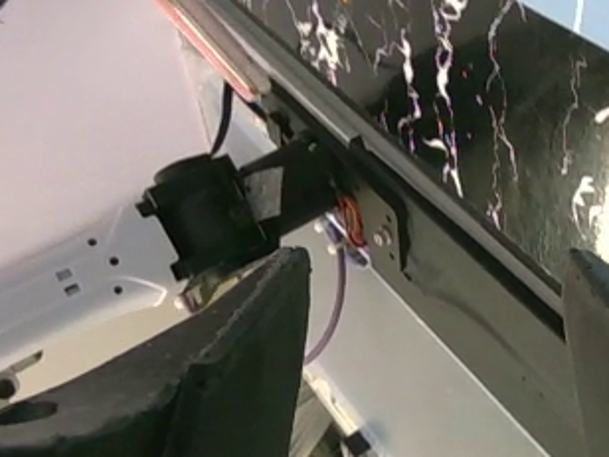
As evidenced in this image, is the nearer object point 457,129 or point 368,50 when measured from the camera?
point 457,129

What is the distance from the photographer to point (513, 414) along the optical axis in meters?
0.534

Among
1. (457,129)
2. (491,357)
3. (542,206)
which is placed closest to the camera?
(542,206)

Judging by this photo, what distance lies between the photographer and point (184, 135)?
934 mm

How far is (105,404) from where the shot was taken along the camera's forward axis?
0.082 meters

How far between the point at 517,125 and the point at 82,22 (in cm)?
54.2

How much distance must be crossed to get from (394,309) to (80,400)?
22.63 inches

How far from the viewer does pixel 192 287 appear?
551 mm

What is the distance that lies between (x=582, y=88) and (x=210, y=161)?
30.3 cm

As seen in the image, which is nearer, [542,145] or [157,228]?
[542,145]

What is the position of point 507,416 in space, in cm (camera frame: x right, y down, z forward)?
(14.4, 13.4, 54.9)

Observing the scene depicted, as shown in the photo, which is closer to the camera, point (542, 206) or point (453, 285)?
point (542, 206)

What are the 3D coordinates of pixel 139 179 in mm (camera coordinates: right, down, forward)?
(-187, -59, 941)

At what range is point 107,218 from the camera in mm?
530

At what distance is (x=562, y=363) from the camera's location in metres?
0.442

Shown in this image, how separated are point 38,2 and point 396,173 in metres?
0.415

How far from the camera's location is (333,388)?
0.981 m

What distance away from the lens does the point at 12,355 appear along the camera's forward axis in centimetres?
49.5

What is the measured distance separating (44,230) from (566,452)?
0.637m

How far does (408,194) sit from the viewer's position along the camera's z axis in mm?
520

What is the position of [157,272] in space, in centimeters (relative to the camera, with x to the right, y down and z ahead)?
(-9.2, 2.7, 52.6)

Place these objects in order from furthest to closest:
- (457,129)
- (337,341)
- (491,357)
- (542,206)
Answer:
(337,341), (491,357), (457,129), (542,206)

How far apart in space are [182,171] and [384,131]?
140 mm
